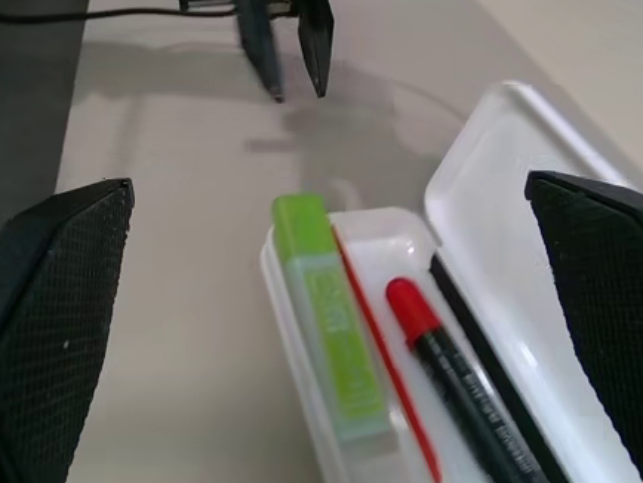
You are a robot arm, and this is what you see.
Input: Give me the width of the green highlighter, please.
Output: approx. 27 millimeters
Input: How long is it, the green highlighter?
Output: approx. 118 millimeters
